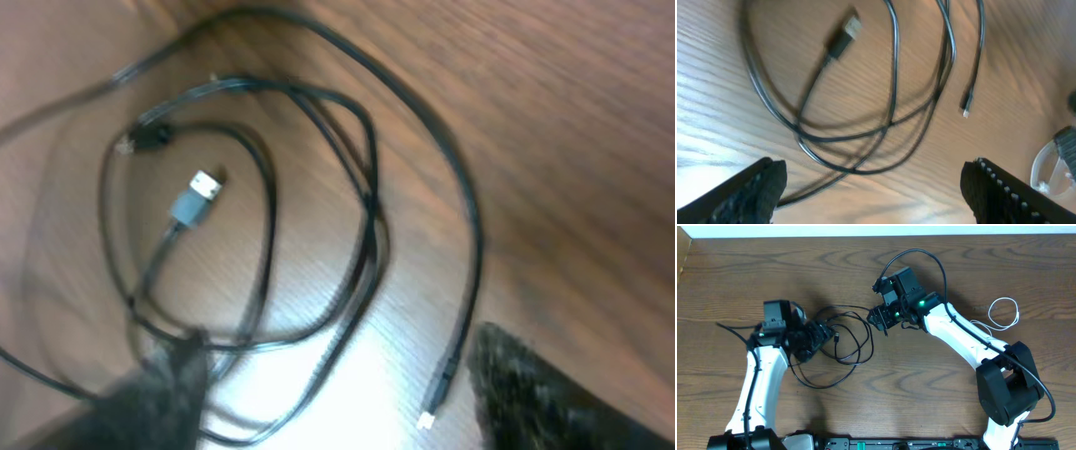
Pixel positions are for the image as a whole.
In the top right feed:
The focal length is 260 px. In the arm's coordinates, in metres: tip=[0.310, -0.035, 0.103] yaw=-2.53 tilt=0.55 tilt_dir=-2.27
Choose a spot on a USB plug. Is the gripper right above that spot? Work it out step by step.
USB plug: pixel (846, 29)
Where the gripper would land: (794, 85)
Offset right in the picture ≈ 0.041 m
Offset up in the picture ≈ 0.038 m
Picture right, in the arm's axes = (cos(yaw), sin(yaw)) = (cos(-2.53), sin(-2.53)) = (-0.819, -0.574)
Picture up, in the arm's axes = (-sin(yaw), cos(yaw)) = (0.574, -0.819)
Move = offset right * picture right + offset up * picture up = 0.041 * (-0.819, -0.574) + 0.038 * (0.574, -0.819) = (-0.012, -0.055) m
Target = tip + move = (0.310, -0.035) + (-0.012, -0.055) = (0.298, -0.090) m
Distance to move = sqrt((-0.012)^2 + (-0.055)^2) = 0.056 m
Lined up (within 0.02 m)? 0.056 >= 0.02, so no
